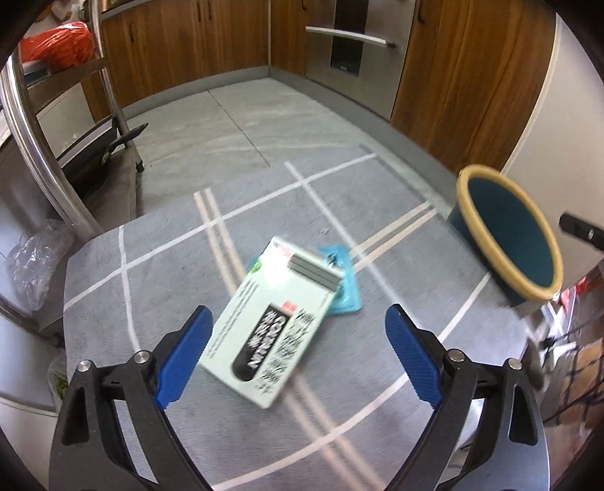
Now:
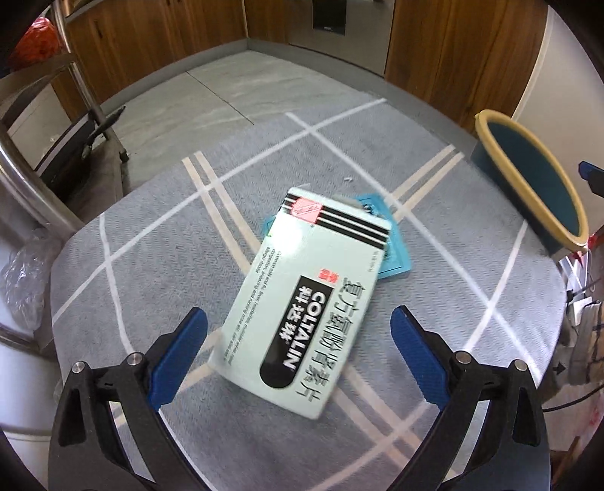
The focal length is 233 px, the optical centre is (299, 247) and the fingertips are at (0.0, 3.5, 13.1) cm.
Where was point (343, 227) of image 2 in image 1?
[307, 271]
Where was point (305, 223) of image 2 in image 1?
[279, 265]
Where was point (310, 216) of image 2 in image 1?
[284, 260]
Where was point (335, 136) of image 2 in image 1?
[322, 189]
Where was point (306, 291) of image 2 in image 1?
[272, 315]
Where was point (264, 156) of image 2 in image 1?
[261, 202]
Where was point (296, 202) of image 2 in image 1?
[275, 248]
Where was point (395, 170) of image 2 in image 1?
[367, 225]
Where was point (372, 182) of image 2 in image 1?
[343, 235]
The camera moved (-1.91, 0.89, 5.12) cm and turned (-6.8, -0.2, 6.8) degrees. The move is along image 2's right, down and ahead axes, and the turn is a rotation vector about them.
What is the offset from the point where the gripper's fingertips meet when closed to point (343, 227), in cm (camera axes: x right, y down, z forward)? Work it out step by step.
Same point in image 1: (307, 271)
Lens distortion: small
Without the rotation = (307, 271) rotated by (6.8, 0.2, -6.8) degrees = (309, 242)
Parallax in x = 309 - 343 = -34 px
Pixels from centre = 309 - 299 = 10 px
Depth = (focal length · move right - pixels from centre · move ahead) / parallax = (233 · (-1.91) - 10 · 5.12) / (-34) = (-445.03 - 51.2) / (-34) = -496.23 / (-34) = 14.6 cm
Right of the camera = (x - centre x) · depth / focal length = (343 - 299) · 14.6 / 233 = 2.8 cm
Down from the camera = (y - centre y) · depth / focal length = (227 - 247) · 14.6 / 233 = -1.3 cm
Offset = (right, down, depth) - fingertips = (2.8, -1.3, 14.6) - (0.0, 3.5, 13.1) = (2.8, -4.8, 1.5) cm
If I closed now, would that point be between the fingertips? no
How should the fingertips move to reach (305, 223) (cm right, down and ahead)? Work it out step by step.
Same point in image 1: (279, 265)
Lens distortion: small
Without the rotation = (279, 265) rotated by (6.8, 0.2, -6.8) degrees = (280, 240)
Parallax in x = 280 - 305 = -25 px
Pixels from centre = 280 - 299 = -19 px
Depth = (focal length · move right - pixels from centre · move ahead) / parallax = (233 · (-1.91) - (-19) · 5.12) / (-25) = (-445.03 - (-97.28)) / (-25) = -347.75 / (-25) = 13.9 cm
Right of the camera = (x - centre x) · depth / focal length = (305 - 299) · 13.9 / 233 = 0.4 cm
Down from the camera = (y - centre y) · depth / focal length = (223 - 247) · 13.9 / 233 = -1.4 cm
Offset = (right, down, depth) - fingertips = (0.4, -1.4, 13.9) - (0.0, 3.5, 13.1) = (0.4, -4.9, 0.8) cm
If I closed now, would that point be between the fingertips? no
